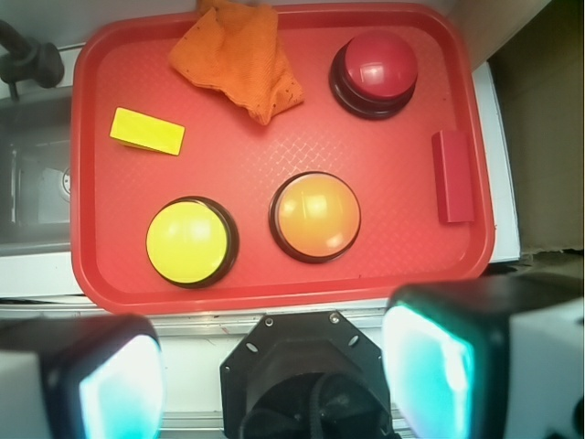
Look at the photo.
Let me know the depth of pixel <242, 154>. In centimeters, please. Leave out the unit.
30
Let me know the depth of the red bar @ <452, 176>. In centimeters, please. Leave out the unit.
29
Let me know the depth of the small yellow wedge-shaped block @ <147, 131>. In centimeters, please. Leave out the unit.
28
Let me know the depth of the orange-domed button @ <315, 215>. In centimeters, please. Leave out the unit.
26
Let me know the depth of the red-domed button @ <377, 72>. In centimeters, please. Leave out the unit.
28
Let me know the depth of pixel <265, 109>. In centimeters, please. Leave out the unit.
27
